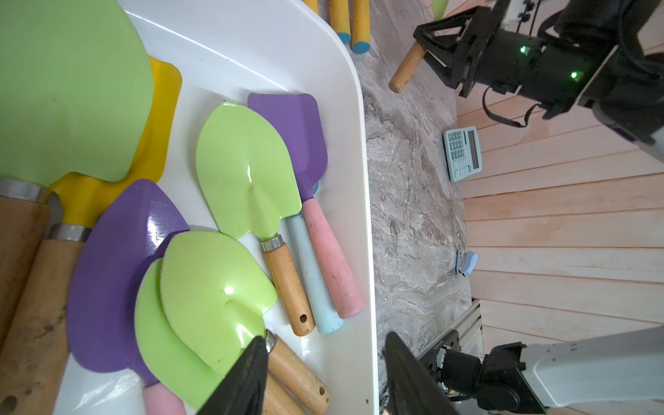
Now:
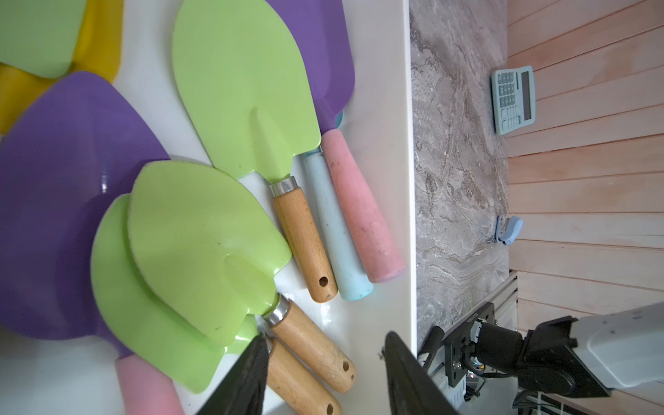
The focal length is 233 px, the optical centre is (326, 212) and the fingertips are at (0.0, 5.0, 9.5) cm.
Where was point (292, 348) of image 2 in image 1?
[277, 376]
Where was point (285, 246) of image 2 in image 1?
[273, 290]
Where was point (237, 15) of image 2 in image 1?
[241, 127]
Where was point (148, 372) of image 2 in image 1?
[168, 398]
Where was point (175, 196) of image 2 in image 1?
[192, 258]
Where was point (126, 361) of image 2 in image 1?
[151, 389]
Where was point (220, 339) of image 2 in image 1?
[220, 369]
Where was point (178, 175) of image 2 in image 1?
[195, 241]
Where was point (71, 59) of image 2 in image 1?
[128, 168]
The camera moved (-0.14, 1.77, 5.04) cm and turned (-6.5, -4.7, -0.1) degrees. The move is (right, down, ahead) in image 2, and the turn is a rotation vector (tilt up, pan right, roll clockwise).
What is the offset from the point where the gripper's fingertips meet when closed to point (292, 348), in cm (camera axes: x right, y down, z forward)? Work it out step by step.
In image 1: (277, 376)
Lens distortion: small, but non-square pixels can throw off triangulation
Depth ≈ 15.9 cm
Right of the camera ≈ -2.3 cm
Down from the camera ≈ 8.7 cm
From the fingertips = (right, down, depth) − fingertips = (-2.3, 8.7, 15.9) − (0.0, 5.0, 9.5) = (-2.3, 3.7, 6.4) cm
Would the fingertips close on that exact spot? no
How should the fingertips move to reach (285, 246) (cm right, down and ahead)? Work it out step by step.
In image 1: (273, 290)
Lens distortion: small, but non-square pixels can throw off triangulation
Depth ≈ 16.2 cm
Right of the camera ≈ -2.8 cm
Down from the camera ≈ 2.2 cm
From the fingertips = (right, down, depth) − fingertips = (-2.8, 2.2, 16.2) − (0.0, 5.0, 9.5) = (-2.8, -2.8, 6.7) cm
Would the fingertips close on that exact spot? no
